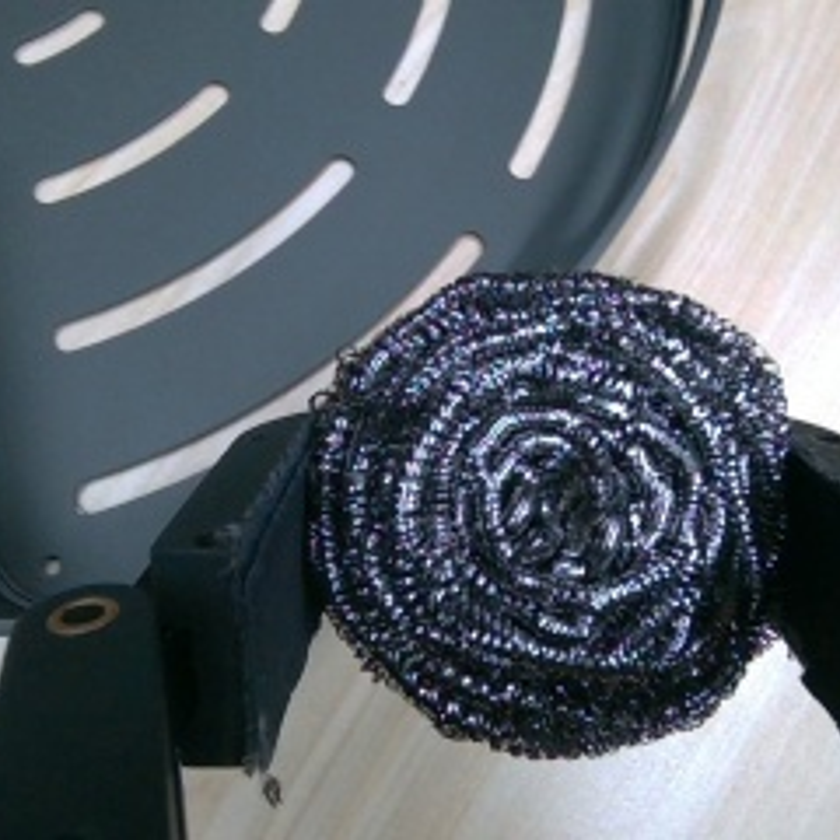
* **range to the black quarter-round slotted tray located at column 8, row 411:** 181 millimetres
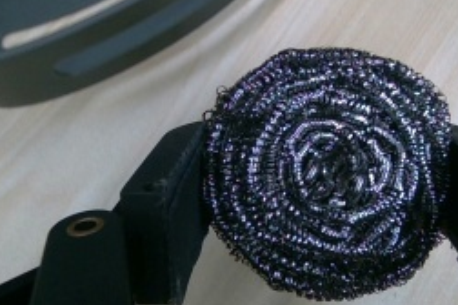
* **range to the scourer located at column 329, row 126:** 85 millimetres
